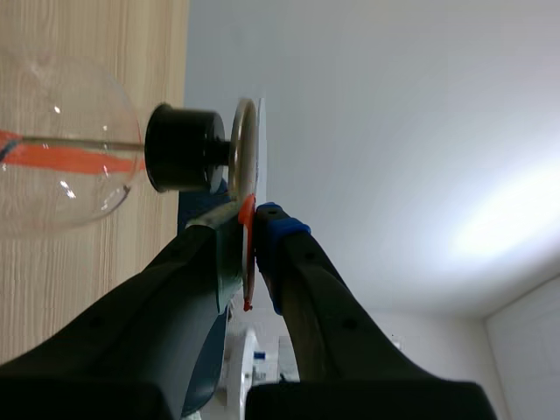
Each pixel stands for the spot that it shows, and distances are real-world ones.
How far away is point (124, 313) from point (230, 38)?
3.467 feet

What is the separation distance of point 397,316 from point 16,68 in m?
2.858

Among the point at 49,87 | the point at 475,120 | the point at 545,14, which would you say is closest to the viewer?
the point at 49,87

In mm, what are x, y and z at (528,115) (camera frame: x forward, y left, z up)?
(1167, -841, 321)

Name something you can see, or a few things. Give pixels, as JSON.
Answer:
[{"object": "metal cap", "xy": [245, 149]}, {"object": "thin disc", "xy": [248, 262]}]

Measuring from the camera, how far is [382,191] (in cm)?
152.1

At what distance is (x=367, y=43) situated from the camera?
99.2 cm

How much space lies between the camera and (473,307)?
2.526 metres

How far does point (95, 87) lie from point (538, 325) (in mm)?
2718

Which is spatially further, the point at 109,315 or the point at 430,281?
the point at 430,281

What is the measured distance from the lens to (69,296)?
0.273 m

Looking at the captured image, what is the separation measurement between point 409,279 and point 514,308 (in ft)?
2.811

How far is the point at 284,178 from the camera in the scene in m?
1.486

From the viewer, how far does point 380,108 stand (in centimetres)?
118.1

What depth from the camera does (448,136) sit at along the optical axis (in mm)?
1263

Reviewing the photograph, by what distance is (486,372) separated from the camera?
246.5 cm

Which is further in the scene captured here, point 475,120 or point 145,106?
point 475,120

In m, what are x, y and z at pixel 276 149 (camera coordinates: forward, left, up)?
(1.352, 0.037, 0.231)
